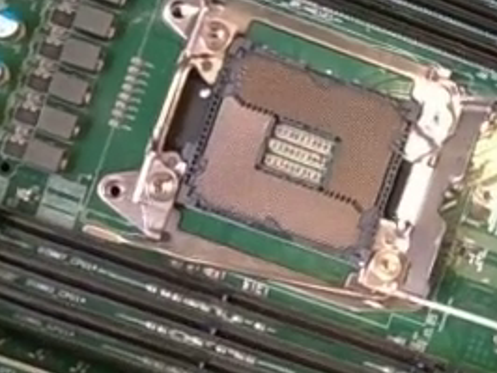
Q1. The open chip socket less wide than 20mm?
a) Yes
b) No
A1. b

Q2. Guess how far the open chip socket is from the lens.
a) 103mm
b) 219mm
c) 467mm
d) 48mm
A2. b

